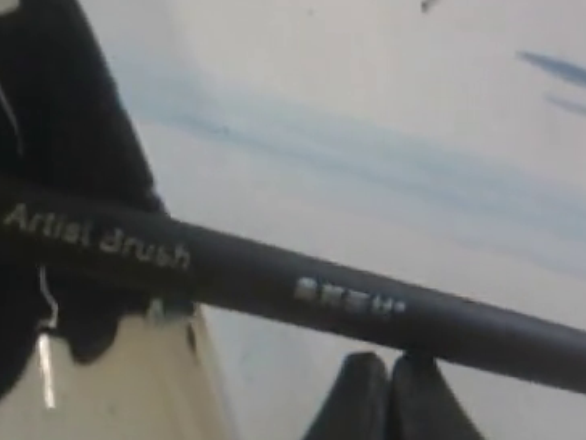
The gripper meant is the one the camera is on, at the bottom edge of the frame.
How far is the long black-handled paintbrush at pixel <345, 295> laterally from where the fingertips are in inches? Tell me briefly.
Approximately 0.2 in to the left.
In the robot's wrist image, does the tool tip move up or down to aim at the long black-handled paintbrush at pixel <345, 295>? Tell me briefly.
Up, in the camera frame.
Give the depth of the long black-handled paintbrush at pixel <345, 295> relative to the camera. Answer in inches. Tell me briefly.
Close to 4.3 in.
